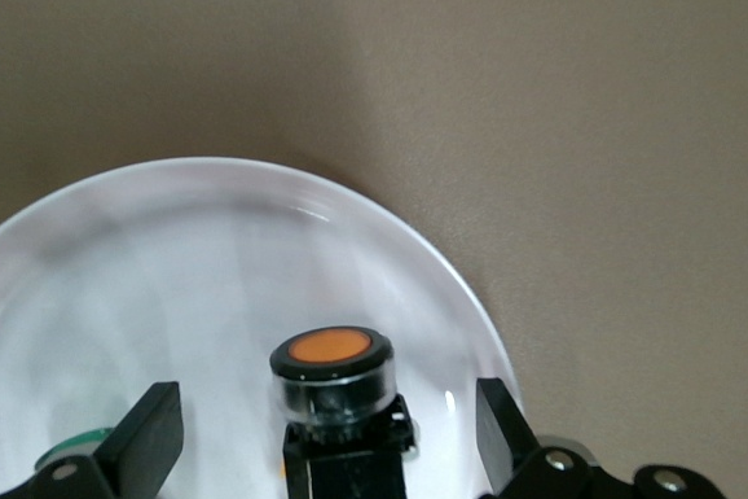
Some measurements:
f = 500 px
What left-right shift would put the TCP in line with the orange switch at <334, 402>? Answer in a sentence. The lateral offset of the orange switch at <334, 402> from the gripper fingertips is 4 mm right.
